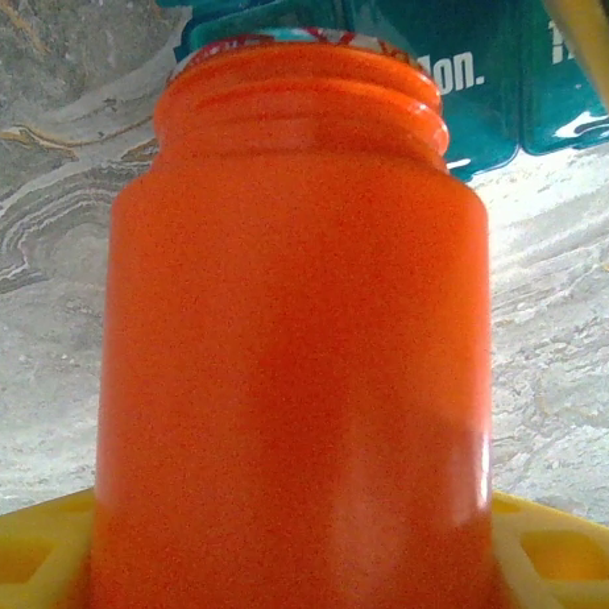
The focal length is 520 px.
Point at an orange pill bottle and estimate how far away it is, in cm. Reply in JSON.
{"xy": [298, 344], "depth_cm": 5.7}
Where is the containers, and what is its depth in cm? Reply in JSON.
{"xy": [481, 79], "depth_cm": 9.0}
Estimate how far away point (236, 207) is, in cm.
5.8
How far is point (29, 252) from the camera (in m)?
0.121
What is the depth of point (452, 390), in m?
0.062
